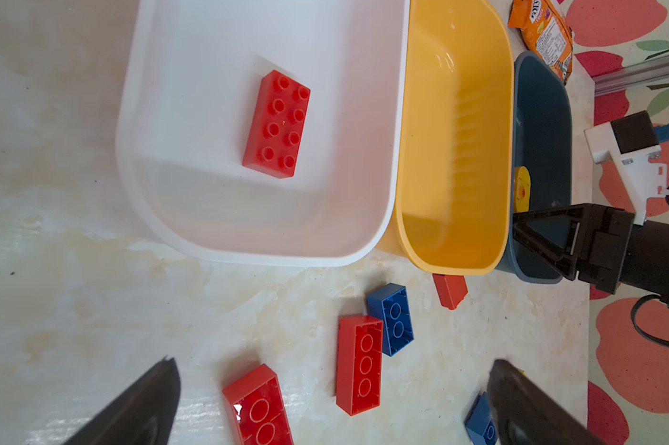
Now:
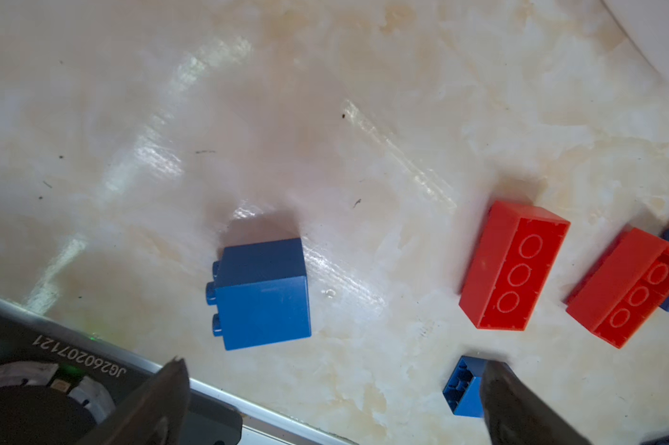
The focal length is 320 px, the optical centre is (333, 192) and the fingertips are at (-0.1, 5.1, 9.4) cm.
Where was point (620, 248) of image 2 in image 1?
[341, 338]
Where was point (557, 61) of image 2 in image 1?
[209, 274]
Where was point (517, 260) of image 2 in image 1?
[256, 427]
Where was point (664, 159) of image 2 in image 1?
[331, 268]
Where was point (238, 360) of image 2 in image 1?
out of view
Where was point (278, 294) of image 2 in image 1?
out of view
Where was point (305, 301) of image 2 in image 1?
out of view
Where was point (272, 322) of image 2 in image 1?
out of view
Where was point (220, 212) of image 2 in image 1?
out of view
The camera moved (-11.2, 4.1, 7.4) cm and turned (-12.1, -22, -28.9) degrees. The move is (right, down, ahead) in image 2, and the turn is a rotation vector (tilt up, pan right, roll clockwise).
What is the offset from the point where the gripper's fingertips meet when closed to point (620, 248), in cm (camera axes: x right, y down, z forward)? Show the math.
Match in image 1: (341, 338)
Lens distortion: small
Without the rotation = (341, 338) rotated by (12.1, 22, 28.9) degrees = (405, 285)
Shift in x = 405 - 620 = -215 px
Pixels from centre = 405 - 333 = 72 px
Depth = (focal length * move right - pixels from centre * move ahead) / shift = (320 * (-11.2) - 72 * 7.4) / (-215) = (-3584 - 532.8) / (-215) = -4116.8 / (-215) = 19.1 cm
Right of the camera ~ 17.3 cm
Down from the camera ~ 3.2 cm
From the fingertips = (right, down, depth) - fingertips = (17.3, 3.2, 19.1) - (-0.1, 5.1, 9.4) = (17.4, -1.9, 9.7) cm
If I closed now, would that point be between the fingertips? no
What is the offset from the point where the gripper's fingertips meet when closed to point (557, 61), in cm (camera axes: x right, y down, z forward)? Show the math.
Match in image 1: (209, 274)
Lens distortion: small
Without the rotation = (209, 274) rotated by (12.1, 22, 28.9) degrees = (329, 169)
Shift in x = 329 - 557 = -228 px
Pixels from centre = 329 - 333 = -4 px
Depth = (focal length * move right - pixels from centre * move ahead) / shift = (320 * (-11.2) - (-4) * 7.4) / (-228) = (-3584 - (-29.6)) / (-228) = -3554.4 / (-228) = 15.6 cm
Right of the camera ~ 11.0 cm
Down from the camera ~ -6.0 cm
From the fingertips = (right, down, depth) - fingertips = (11.0, -6.0, 15.6) - (-0.1, 5.1, 9.4) = (11.1, -11.1, 6.2) cm
If I closed now, would that point be between the fingertips? no
